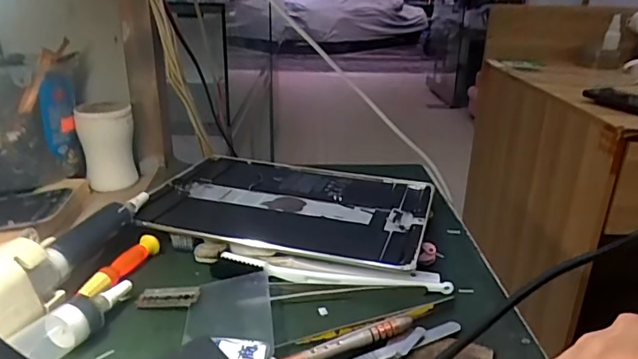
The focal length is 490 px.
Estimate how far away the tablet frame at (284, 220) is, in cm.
45.5
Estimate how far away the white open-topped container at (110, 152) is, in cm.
51.1
